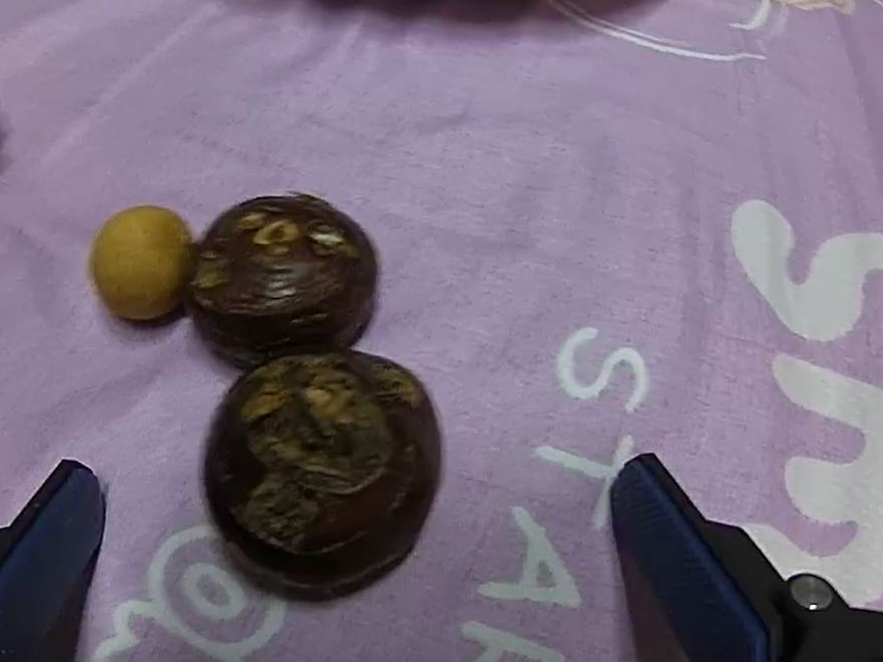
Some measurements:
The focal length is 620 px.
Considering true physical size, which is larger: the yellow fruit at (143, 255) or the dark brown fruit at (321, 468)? The dark brown fruit.
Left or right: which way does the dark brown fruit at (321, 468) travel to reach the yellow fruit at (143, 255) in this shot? Left.
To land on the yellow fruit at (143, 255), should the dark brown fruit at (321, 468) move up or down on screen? Up.
